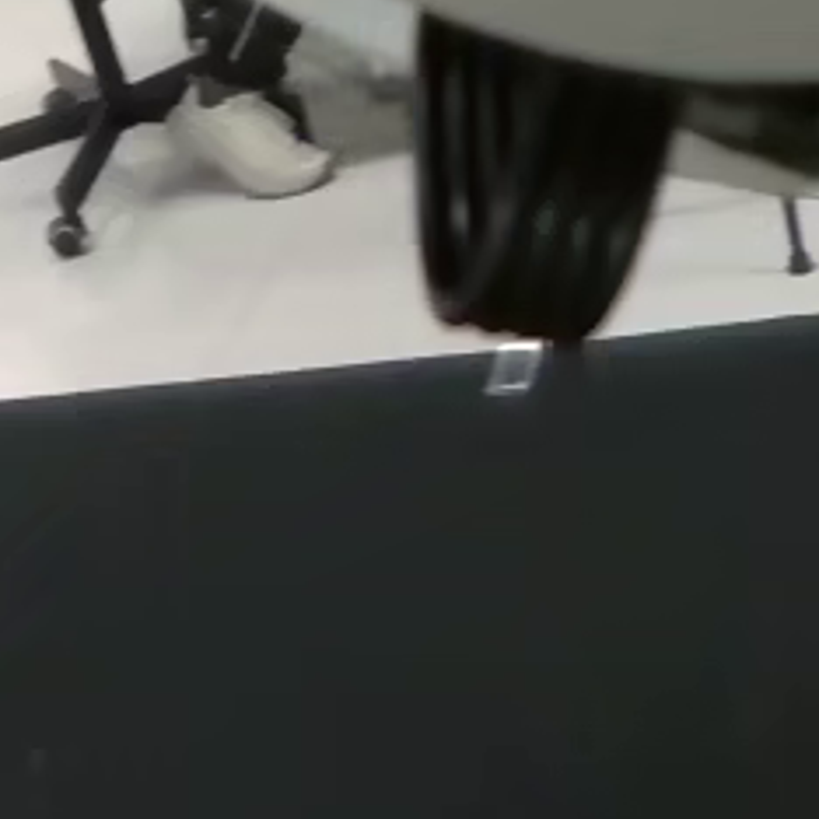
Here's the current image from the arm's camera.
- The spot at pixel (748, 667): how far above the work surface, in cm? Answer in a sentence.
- It's 0.0 cm up.
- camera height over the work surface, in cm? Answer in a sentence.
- It's 39.7 cm up.
